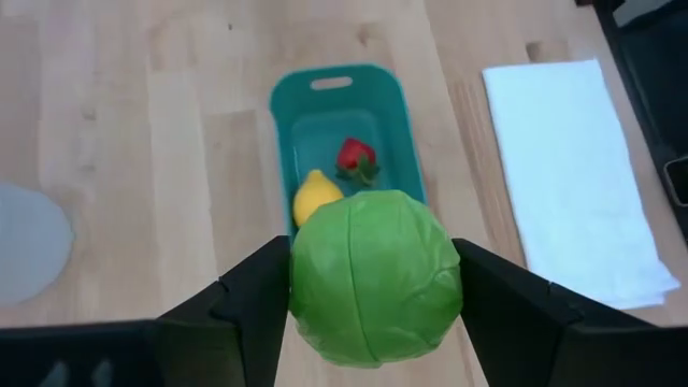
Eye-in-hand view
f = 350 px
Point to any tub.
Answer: (339,137)
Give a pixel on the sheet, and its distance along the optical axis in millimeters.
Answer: (571,176), 322 mm
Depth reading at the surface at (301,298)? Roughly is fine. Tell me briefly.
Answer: Maybe 97 mm.
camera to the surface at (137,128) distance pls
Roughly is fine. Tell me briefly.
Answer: I'd estimate 312 mm.
